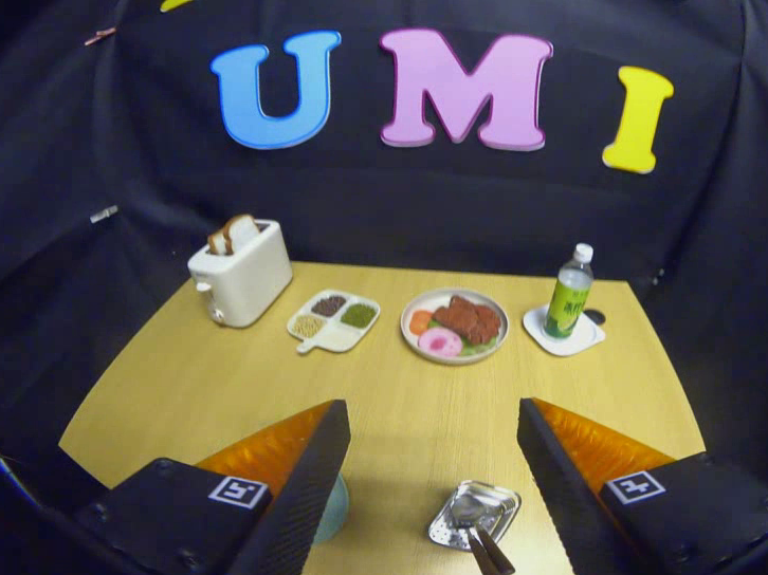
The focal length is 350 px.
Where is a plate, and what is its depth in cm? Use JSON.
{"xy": [430, 300], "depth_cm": 71.2}
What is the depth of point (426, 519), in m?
0.32
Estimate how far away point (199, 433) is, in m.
0.41
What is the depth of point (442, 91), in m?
0.62
